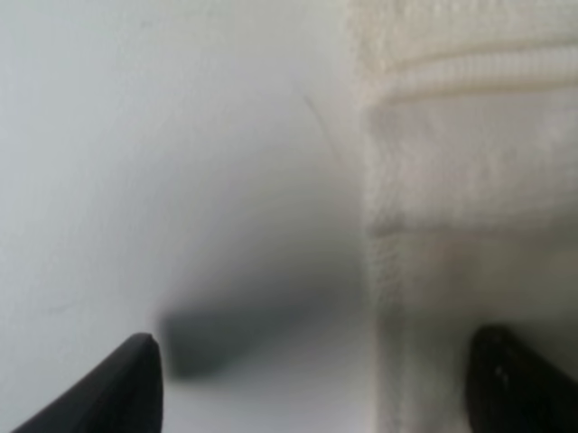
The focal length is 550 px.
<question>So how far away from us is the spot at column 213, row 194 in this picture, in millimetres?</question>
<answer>Maybe 105 millimetres.</answer>
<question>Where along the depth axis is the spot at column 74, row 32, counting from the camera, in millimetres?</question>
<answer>98 millimetres from the camera.</answer>
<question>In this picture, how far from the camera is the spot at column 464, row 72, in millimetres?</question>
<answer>That's 97 millimetres.</answer>
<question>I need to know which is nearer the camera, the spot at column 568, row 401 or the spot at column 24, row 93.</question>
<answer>The spot at column 568, row 401 is closer.</answer>
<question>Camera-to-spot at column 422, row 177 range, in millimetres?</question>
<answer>101 millimetres or so.</answer>
